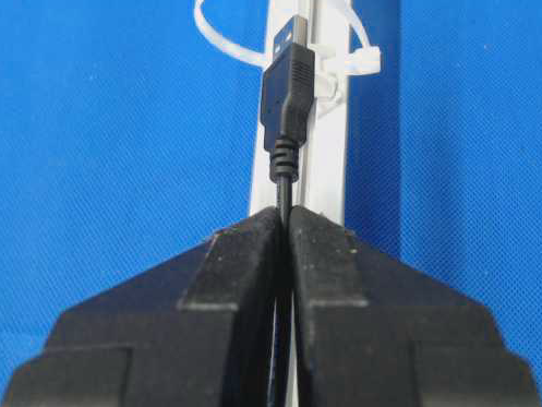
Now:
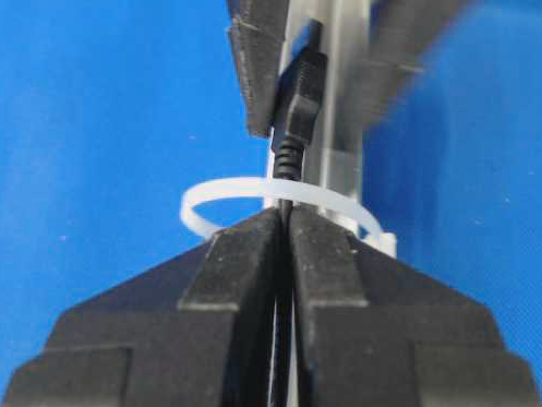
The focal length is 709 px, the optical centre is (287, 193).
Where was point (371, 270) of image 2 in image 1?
on the gripper
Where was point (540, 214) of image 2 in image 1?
[511, 58]
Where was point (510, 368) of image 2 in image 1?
on the gripper
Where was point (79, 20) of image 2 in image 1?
out of view
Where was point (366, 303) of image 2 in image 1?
on the gripper
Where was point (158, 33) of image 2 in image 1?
out of view
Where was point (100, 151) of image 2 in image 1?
[124, 12]
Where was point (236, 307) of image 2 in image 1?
on the gripper
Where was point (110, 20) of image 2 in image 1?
out of view
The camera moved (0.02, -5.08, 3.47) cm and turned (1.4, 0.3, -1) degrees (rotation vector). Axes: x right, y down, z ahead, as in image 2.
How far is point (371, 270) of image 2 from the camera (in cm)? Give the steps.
Same point in image 1: it moves with the camera, so can't triangulate
Depth by eye ≈ 11.0 cm
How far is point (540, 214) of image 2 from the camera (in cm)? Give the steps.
Same point in image 1: (511, 58)
Lens distortion: small
Without the rotation = (511, 58) rotated by (-1.4, -0.3, 1) degrees = (508, 80)
Parallax in y = 80 - 214 = -134 px
Pixels from centre = 80 - 193 = -113 px
Depth = (focal length · move down - pixels from centre · move ahead) / parallax = (709 · (-5.08) - (-113) · 3.47) / (-134) = (-3601.72 - (-392.11)) / (-134) = -3209.61 / (-134) = 24.0 cm
